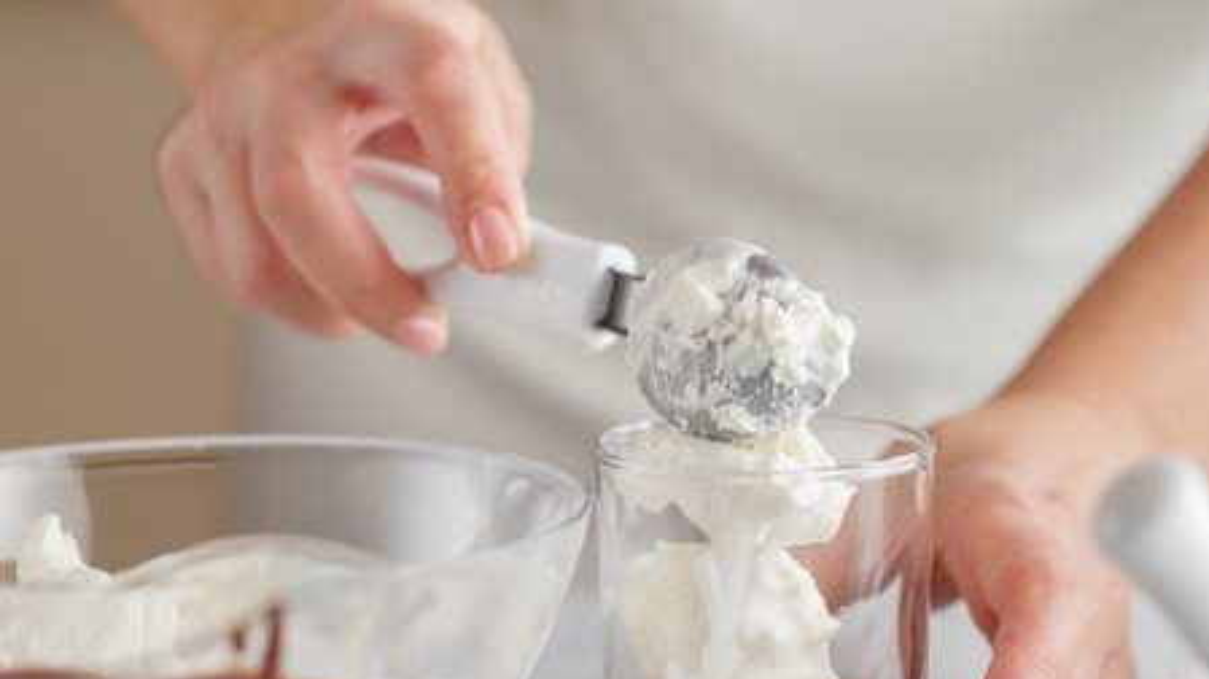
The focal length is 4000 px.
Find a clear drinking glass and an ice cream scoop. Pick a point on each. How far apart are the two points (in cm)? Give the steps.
Clear drinking glass: pixel (763, 642), depth ≈ 94.1 cm
Ice cream scoop: pixel (671, 313), depth ≈ 93.9 cm
Offset in the image plane ≈ 8.0 cm
Depth offset = 94.1 - 93.9 = 0.2 cm
Straight-line distance = √(offset in the image plane² + depth offset²) = √(8.0² + 0.2²) = 8.0 cm
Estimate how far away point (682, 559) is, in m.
0.94
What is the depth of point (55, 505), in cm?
96.8
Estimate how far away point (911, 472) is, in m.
0.96
